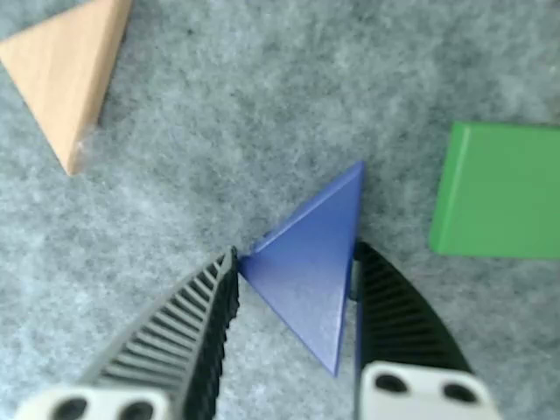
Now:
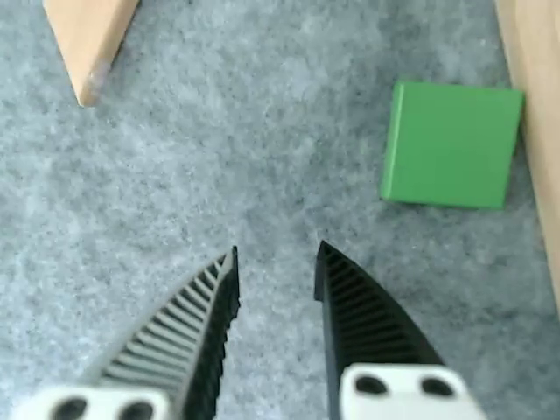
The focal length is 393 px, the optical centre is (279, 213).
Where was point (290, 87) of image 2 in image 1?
[323, 131]
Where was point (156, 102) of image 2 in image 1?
[160, 158]
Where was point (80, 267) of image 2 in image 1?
[96, 335]
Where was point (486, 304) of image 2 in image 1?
[531, 337]
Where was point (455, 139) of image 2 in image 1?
[520, 191]
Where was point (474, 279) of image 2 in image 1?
[522, 315]
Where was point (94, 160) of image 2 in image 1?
[93, 226]
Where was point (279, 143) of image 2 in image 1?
[311, 194]
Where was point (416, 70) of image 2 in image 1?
[473, 104]
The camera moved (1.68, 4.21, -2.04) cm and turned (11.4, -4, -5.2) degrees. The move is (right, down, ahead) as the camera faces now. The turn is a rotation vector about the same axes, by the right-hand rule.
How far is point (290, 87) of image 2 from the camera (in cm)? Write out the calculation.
Same point in image 1: (323, 131)
Lens distortion: small
Corrected for the turn = (323, 131) rotated by (-11.4, 4, 5.2) degrees = (354, 215)
Disparity in y = 215 - 87 = 128 px
Pixels from centre = 215 - 213 = 2 px
Depth = (focal length · move down - pixels from centre · move ahead) / disparity = (393 · 4.21 - 2 · (-2.04)) / 128 = (1654.53 - (-4.08)) / 128 = 1658.61 / 128 = 13.0 cm
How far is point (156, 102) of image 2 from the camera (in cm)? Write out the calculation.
Same point in image 1: (160, 158)
Lens distortion: small
Corrected for the turn = (160, 158) rotated by (-11.4, 4, 5.2) degrees = (192, 228)
Disparity in y = 228 - 102 = 126 px
Pixels from centre = 228 - 213 = 15 px
Depth = (focal length · move down - pixels from centre · move ahead) / disparity = (393 · 4.21 - 15 · (-2.04)) / 126 = (1654.53 - (-30.6)) / 126 = 1685.13 / 126 = 13.4 cm
